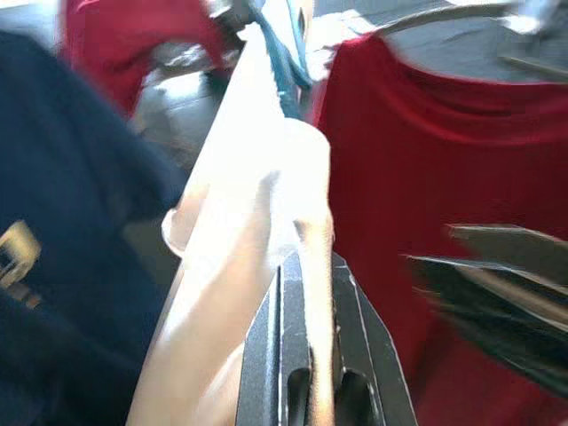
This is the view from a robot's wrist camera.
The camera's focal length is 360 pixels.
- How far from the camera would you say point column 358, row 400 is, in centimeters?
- ~6.5 centimeters
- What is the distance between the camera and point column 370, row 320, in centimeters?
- ~7.5 centimeters
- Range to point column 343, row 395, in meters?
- ~0.067 meters
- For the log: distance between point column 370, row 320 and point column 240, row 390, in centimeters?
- ~3.0 centimeters
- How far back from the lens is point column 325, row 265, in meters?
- ~0.083 meters
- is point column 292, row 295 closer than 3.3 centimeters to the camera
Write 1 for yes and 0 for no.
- 0
